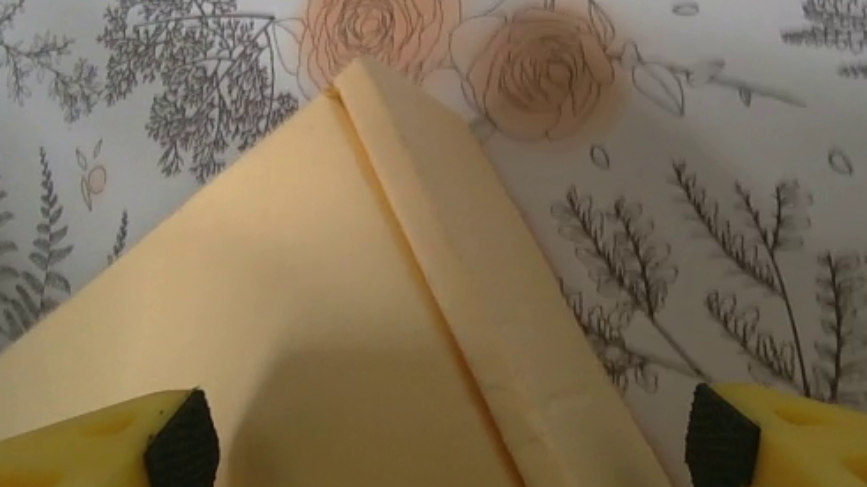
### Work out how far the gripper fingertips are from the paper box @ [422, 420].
I estimate 1.0cm.

